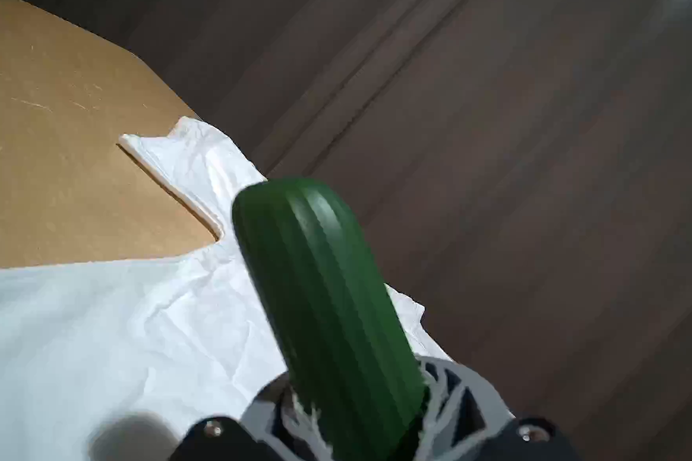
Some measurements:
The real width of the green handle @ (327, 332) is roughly 0.029 m.
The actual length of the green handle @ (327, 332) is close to 0.072 m.
